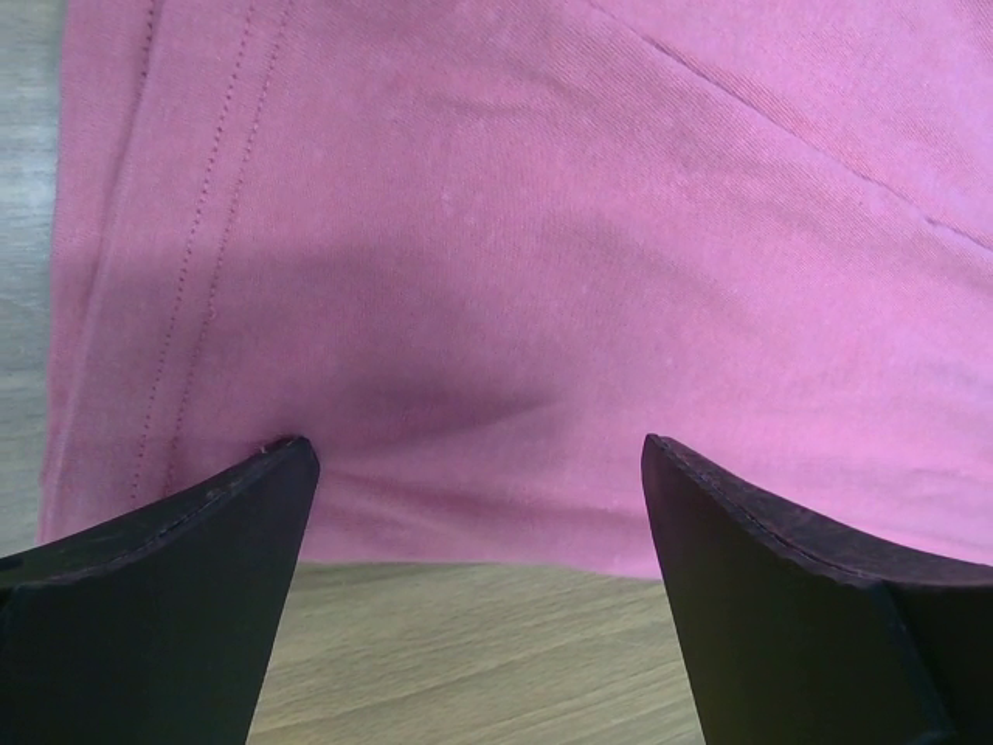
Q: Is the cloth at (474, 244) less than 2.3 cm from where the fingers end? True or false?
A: False
